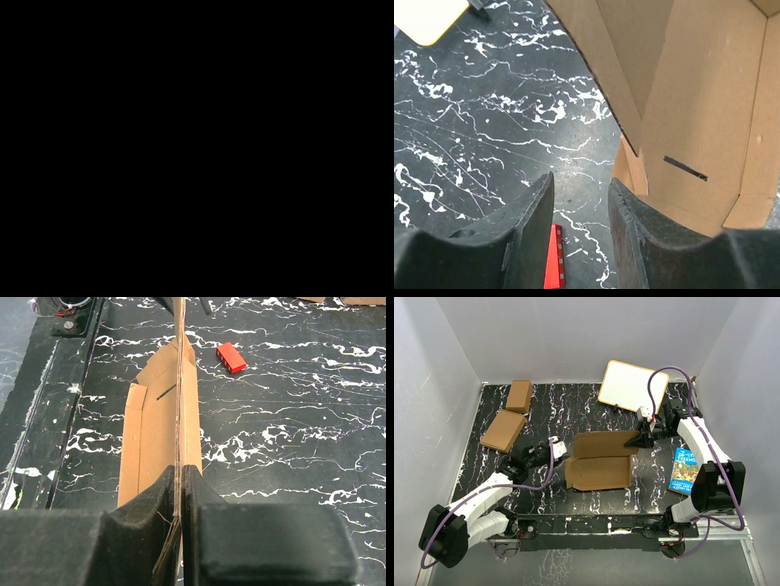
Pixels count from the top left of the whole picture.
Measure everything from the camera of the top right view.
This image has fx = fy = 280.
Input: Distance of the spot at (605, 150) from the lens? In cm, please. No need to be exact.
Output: Around 30 cm
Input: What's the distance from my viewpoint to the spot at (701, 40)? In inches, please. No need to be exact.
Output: Around 9 in
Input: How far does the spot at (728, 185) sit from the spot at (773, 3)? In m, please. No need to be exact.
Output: Around 0.19 m
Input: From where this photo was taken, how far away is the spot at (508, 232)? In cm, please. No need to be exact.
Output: Around 7 cm
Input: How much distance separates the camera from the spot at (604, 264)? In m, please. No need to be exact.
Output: Around 0.26 m
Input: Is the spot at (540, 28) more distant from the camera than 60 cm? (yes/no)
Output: No
